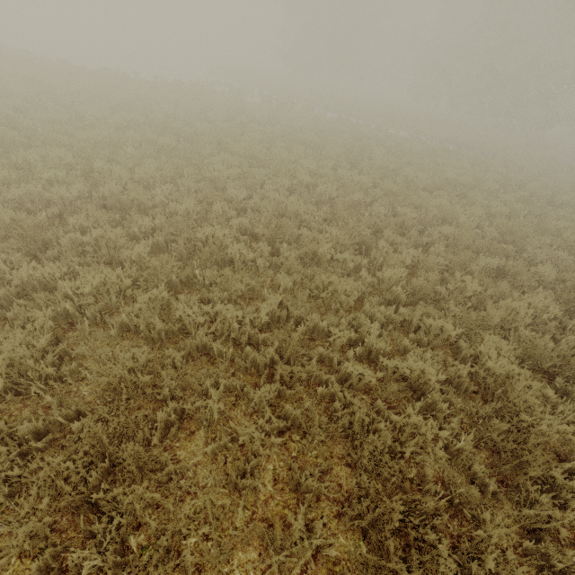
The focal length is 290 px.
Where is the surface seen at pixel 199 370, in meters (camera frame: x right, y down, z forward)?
(-1.15, 1.09, 3.77)

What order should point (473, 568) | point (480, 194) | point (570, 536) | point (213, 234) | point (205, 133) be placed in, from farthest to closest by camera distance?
1. point (205, 133)
2. point (480, 194)
3. point (213, 234)
4. point (570, 536)
5. point (473, 568)

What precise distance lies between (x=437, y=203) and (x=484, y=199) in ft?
7.56

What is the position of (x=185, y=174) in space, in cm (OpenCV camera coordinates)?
(-293, -324, 827)

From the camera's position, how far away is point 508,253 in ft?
24.8

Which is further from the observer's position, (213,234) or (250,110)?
(250,110)

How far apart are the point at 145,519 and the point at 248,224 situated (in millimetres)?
5302

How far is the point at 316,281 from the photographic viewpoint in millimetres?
5324

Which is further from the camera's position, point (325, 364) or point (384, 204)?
point (384, 204)

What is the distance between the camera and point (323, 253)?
19.0 feet

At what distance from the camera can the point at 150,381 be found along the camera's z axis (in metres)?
3.16

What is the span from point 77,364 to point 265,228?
409 centimetres

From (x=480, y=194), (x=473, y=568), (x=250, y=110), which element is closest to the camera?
(x=473, y=568)

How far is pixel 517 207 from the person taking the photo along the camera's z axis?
10023 millimetres

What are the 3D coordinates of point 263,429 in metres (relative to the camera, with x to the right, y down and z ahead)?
(-0.27, 1.60, 3.26)

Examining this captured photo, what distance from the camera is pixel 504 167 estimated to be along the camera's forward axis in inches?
640

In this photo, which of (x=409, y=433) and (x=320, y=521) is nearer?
(x=320, y=521)

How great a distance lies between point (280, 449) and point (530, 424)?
3119 mm

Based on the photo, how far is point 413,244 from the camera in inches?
295

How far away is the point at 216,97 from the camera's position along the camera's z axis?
60.7 ft

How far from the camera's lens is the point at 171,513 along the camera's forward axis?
2602 mm
